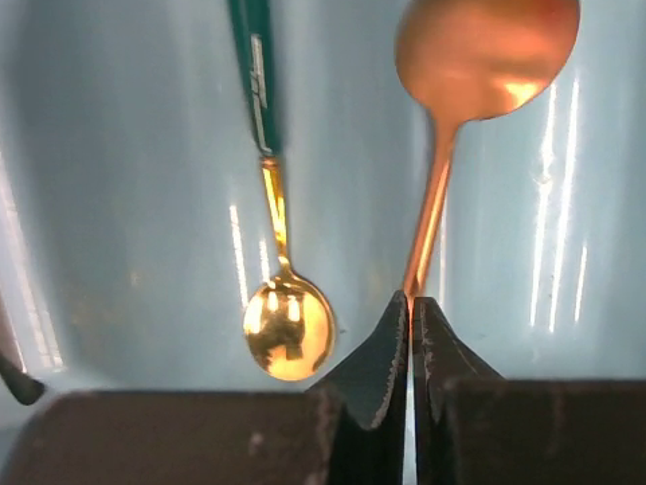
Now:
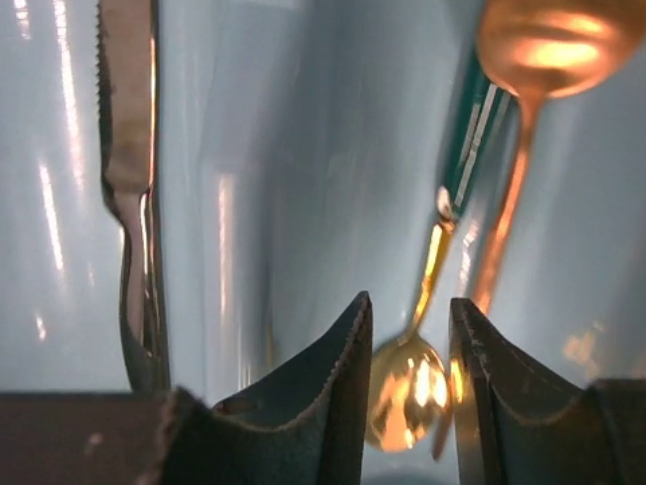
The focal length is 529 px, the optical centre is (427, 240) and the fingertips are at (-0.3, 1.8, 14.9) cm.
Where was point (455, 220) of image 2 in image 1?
[273, 158]
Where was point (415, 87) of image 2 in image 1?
[191, 24]
